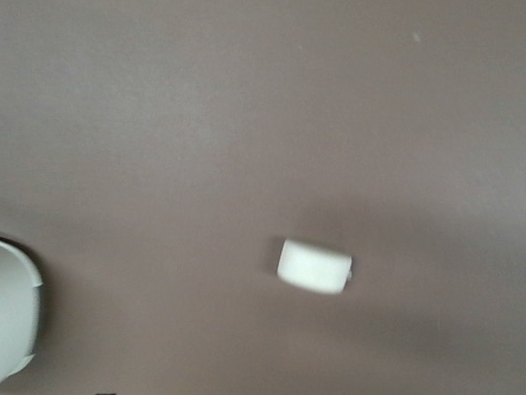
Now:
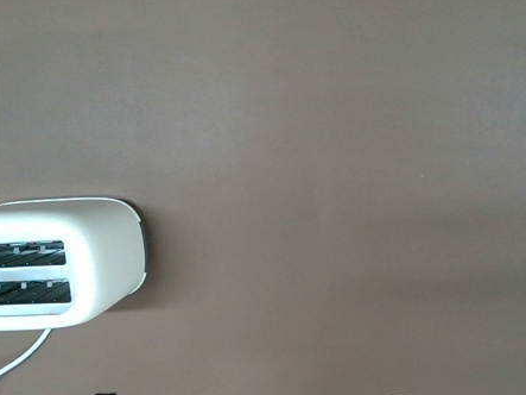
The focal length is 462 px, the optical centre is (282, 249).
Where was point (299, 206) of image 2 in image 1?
[266, 321]
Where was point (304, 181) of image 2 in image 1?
[282, 290]
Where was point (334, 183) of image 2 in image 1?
[321, 305]
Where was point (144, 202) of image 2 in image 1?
[52, 256]
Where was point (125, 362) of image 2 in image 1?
out of view
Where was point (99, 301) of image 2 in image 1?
out of view
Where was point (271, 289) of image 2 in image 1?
out of view
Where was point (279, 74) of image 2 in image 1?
[289, 139]
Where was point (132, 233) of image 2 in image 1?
[16, 305]
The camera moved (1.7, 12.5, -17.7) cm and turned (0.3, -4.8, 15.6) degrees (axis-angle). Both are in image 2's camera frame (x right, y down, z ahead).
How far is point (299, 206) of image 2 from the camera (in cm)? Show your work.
Match in image 1: (266, 321)
Lens distortion: small
With the camera's turn undone = (266, 321) rotated by (-0.3, 4.8, -15.6) degrees = (325, 320)
Parallax in y = 320 - 206 = 114 px
Pixels from centre = 320 - 249 = 71 px
Depth = (focal length · move down - pixels from centre · move ahead) / parallax = (462 · 12.5 - 71 · (-17.7)) / 114 = (5775 - (-1256.7)) / 114 = 7031.7 / 114 = 61.7 cm
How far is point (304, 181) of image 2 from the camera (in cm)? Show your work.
Match in image 1: (282, 290)
Lens distortion: small
With the camera's turn undone = (282, 290) rotated by (-0.3, 4.8, -15.6) degrees = (332, 286)
Parallax in y = 286 - 181 = 105 px
Pixels from centre = 286 - 249 = 37 px
Depth = (focal length · move down - pixels from centre · move ahead) / parallax = (462 · 12.5 - 37 · (-17.7)) / 105 = (5775 - (-654.9)) / 105 = 6429.9 / 105 = 61.2 cm
